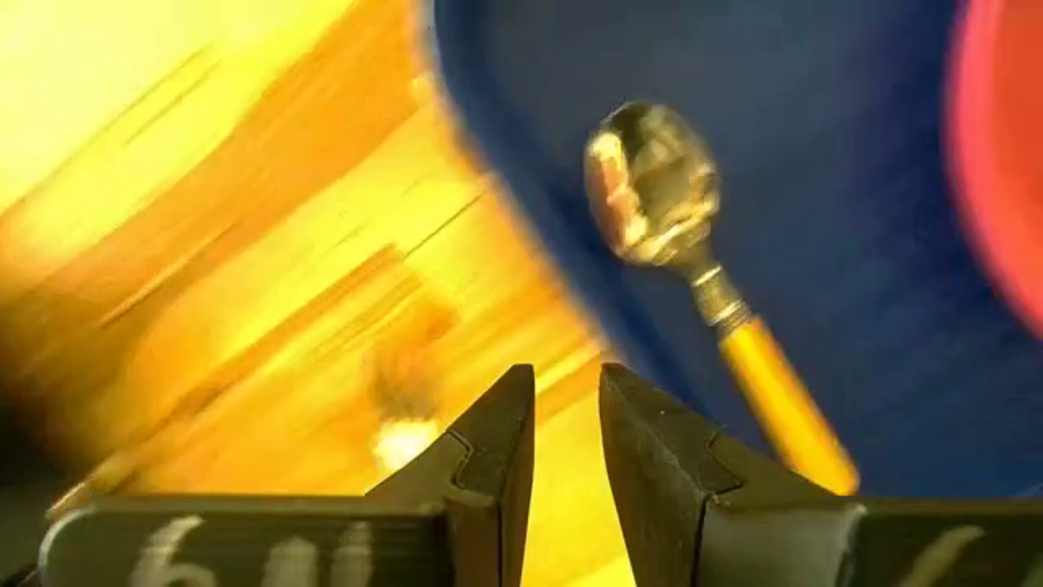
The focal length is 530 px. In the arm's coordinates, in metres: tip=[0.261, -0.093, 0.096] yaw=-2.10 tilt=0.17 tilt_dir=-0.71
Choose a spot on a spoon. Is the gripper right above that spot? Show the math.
Spoon: pixel (654, 194)
Where the gripper would land: (542, 295)
Error right in the image ≈ 0.040 m
Error up in the image ≈ 0.041 m
Image right, in the arm's axes = (cos(yaw), sin(yaw)) = (cos(-2.10), sin(-2.10)) = (-0.505, -0.863)
Image up, in the arm's axes = (-sin(yaw), cos(yaw)) = (0.863, -0.505)
Move = error right × image right + error up × image up = 0.040 × (-0.505, -0.863) + 0.041 × (0.863, -0.505) = (0.015, -0.055) m
Goal = tip + move = (0.261, -0.093) + (0.015, -0.055) = (0.276, -0.148) m
Distance to move = √(0.015² + (-0.055)²) = 0.057 m
Lined up (within 0.02 m)? 0.057 ≥ 0.02, so no
